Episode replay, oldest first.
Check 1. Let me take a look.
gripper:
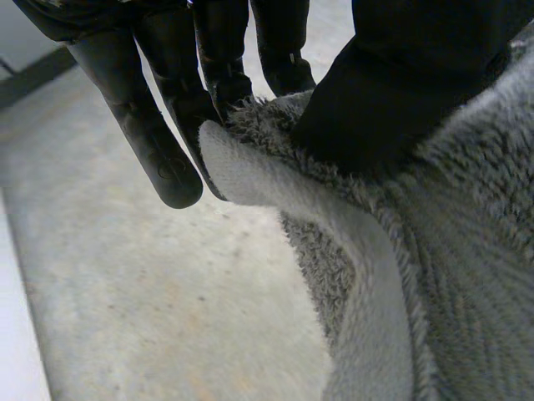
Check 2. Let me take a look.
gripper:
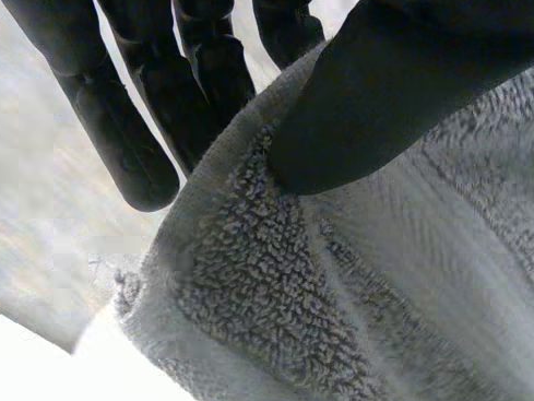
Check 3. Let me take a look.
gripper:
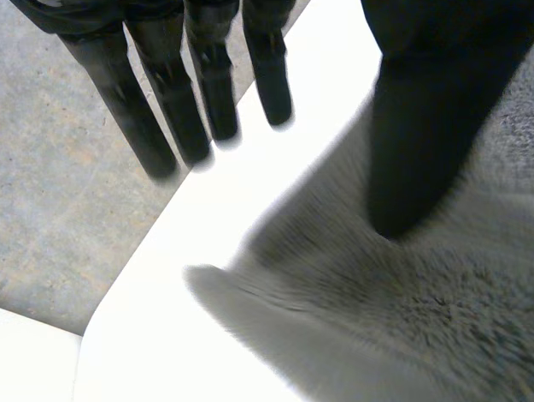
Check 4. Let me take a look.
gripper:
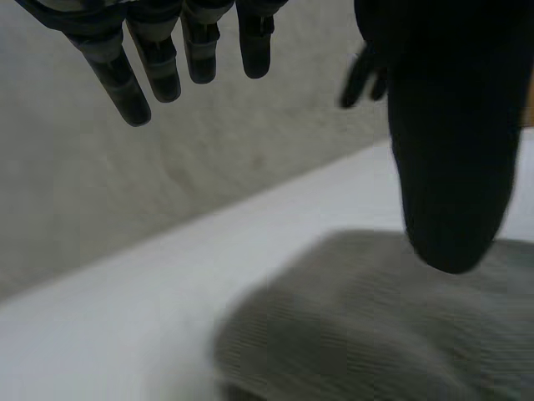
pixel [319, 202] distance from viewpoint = 65.2 centimeters
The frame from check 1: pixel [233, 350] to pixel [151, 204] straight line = 38.3 centimeters
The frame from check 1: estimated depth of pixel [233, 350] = 53.3 centimeters
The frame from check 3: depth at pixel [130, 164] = 53.7 centimeters
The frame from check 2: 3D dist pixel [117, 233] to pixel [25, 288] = 16.5 centimeters
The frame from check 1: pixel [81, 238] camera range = 75.5 centimeters
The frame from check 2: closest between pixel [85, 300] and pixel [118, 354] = Pixel [118, 354]
